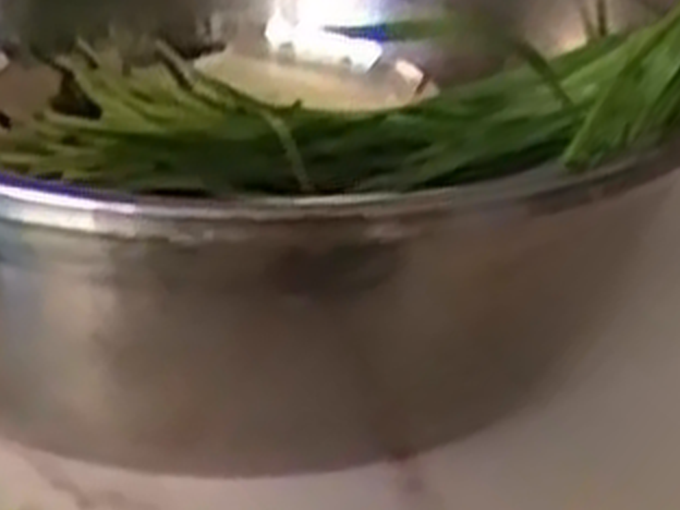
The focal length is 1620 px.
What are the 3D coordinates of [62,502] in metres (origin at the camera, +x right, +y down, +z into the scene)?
(-0.089, 0.079, 0.510)

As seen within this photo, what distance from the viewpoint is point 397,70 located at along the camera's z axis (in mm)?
658

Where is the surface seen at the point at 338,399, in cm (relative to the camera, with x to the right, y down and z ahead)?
(0.0, 4.8, 53.6)

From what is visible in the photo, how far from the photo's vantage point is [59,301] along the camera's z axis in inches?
18.89

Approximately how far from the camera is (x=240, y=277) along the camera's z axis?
0.50 m

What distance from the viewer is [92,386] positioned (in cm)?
50.8

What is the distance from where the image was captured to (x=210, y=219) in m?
0.42

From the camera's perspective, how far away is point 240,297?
51.6cm

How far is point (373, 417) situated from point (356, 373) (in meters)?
0.03

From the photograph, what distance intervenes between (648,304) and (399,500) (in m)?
0.47

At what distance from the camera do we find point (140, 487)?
51.7 centimetres

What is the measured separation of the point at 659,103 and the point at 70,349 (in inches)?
7.44

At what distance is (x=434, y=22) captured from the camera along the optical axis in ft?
2.35

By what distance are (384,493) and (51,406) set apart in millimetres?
112

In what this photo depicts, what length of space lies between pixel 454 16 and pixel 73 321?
0.927ft

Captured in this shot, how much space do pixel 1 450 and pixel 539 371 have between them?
0.640ft

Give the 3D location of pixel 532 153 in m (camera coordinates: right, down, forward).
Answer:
(0.061, -0.032, 0.533)

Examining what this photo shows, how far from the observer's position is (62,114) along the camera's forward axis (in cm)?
73.3
